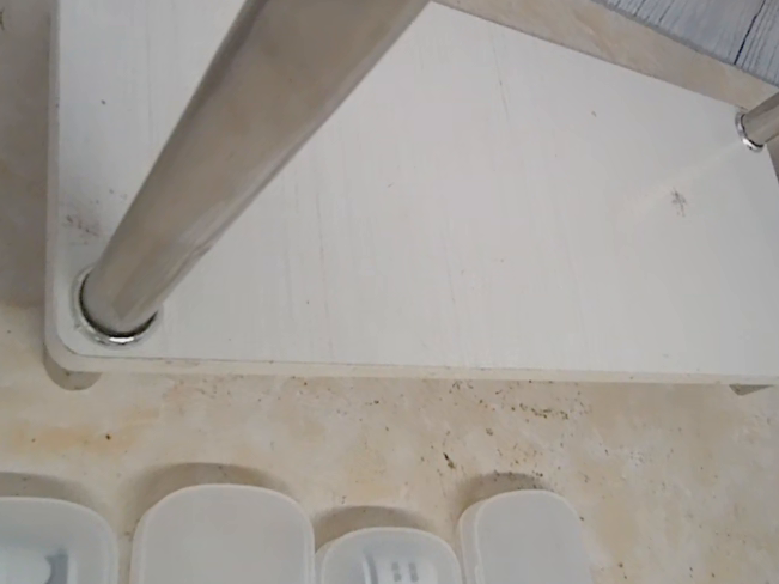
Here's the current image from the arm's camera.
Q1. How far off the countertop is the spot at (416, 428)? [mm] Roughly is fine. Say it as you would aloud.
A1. Zero millimetres.

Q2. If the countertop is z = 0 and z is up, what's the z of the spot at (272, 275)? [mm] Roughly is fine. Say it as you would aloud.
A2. Sixty-three millimetres.

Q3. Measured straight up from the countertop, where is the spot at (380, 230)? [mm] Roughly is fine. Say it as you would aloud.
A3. Sixty-two millimetres.

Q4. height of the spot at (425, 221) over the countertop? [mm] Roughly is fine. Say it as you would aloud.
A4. Sixty-three millimetres.

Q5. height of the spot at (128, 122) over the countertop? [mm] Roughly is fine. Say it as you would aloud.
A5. Sixty-three millimetres.

